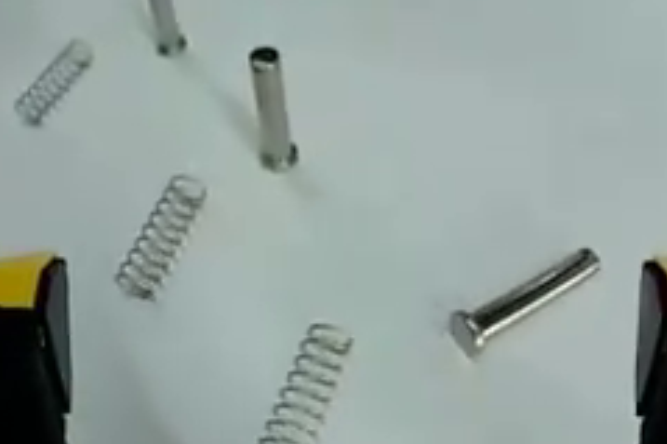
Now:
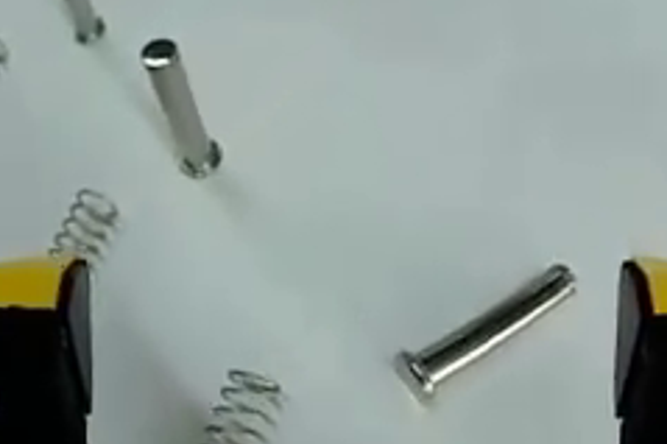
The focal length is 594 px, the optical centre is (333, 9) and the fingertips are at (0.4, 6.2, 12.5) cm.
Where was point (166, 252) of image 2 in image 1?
[248, 232]
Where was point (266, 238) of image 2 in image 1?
[338, 221]
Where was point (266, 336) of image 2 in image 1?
[337, 302]
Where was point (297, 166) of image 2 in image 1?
[364, 164]
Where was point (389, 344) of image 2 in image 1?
[445, 306]
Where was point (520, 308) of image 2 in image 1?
[557, 277]
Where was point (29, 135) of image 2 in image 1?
[114, 131]
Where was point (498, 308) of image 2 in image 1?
[539, 277]
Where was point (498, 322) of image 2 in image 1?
[540, 288]
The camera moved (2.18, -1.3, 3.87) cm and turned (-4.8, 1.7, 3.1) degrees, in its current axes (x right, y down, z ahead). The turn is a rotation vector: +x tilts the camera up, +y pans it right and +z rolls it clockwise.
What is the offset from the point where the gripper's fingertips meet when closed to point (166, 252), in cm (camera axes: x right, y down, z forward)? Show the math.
Same point in image 1: (248, 232)
Lens distortion: too large to triangulate
Depth ≈ 18.2 cm
Right of the camera ≈ -5.6 cm
Down from the camera ≈ 8.2 cm
Offset = (right, down, depth) - fingertips = (-5.6, 8.2, 18.2) - (0.4, 6.2, 12.5) = (-6.0, 2.0, 5.7) cm
Would closing now pinch that exact spot? no
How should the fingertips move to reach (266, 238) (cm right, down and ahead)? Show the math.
Same point in image 1: (338, 221)
Lens distortion: significant, but it mostly cancels in the depth
Corrected for the turn = (338, 221) rotated by (4.8, -1.7, -3.1) degrees = (330, 166)
Shift in y = 166 - 238 = -72 px
Pixels from centre = 166 - 9 = 157 px
Depth = (focal length × move down - pixels from centre × move ahead) / shift = (594 × (-1.3) - 157 × 3.87) / (-72) = (-772.2 - 607.59) / (-72) = -1379.79 / (-72) = 19.2 cm
Right of the camera ≈ -2.3 cm
Down from the camera ≈ 7.9 cm
Offset = (right, down, depth) - fingertips = (-2.3, 7.9, 19.2) - (0.4, 6.2, 12.5) = (-2.7, 1.7, 6.7) cm
Would closing now pinch that exact spot? no
